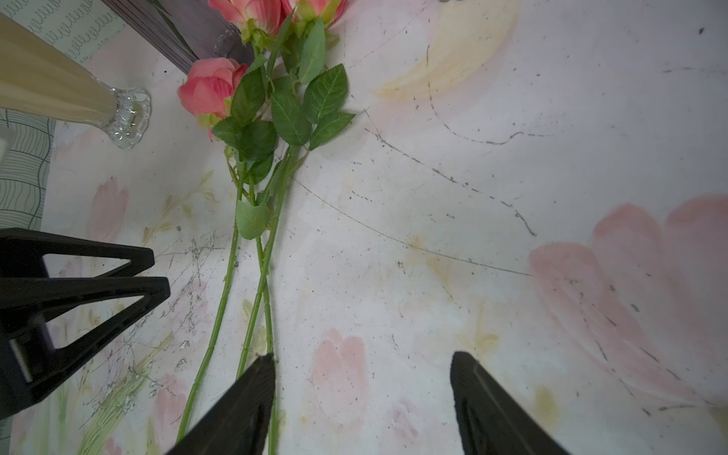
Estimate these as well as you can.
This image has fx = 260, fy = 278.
In the gripper's frame, the big pink rose at <216, 74>'s up/down displacement from the approach line is 10 cm up.
The orange rose stem at <233, 247> is located 21 cm from the end effector's fingertips.
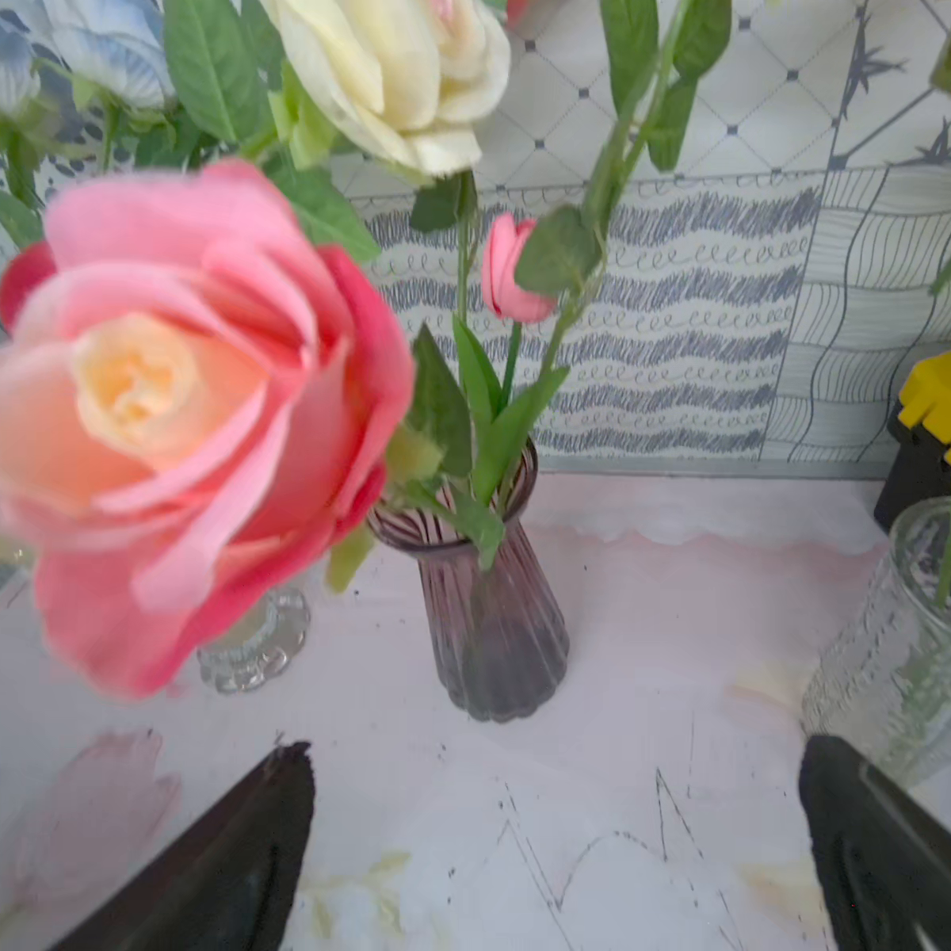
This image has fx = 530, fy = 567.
In the gripper's frame, the cream rose at <402, 67>'s up/down displacement from the approach line is 11 cm up.
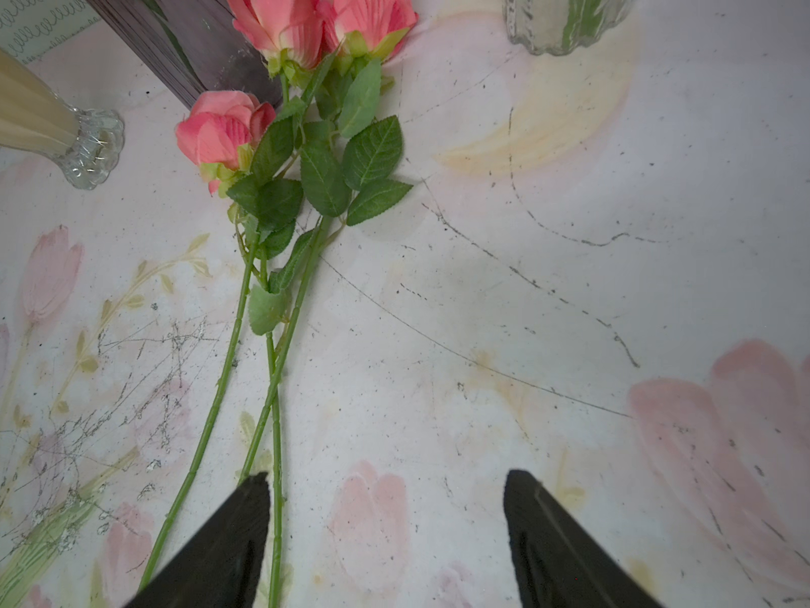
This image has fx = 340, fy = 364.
In the gripper's frame, the big pink rose at <278, 26>'s up/down displacement from the approach line is 14 cm up.
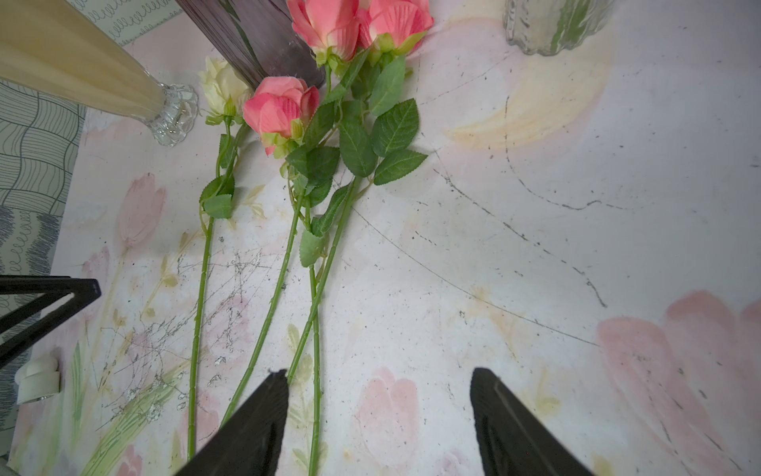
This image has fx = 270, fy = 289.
In the gripper's frame, the big pink rose at <278, 111>'s up/down displacement from the approach line is 7 cm up.
